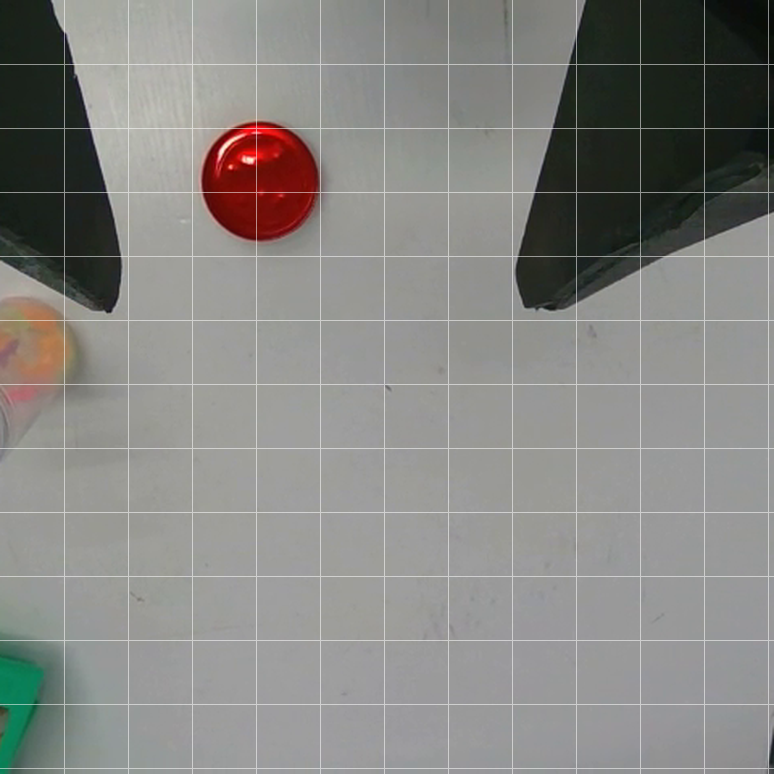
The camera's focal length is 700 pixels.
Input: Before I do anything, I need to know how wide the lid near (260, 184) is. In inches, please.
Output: Roughly 2.5 inches
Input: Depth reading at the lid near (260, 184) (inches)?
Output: Roughly 15.2 inches
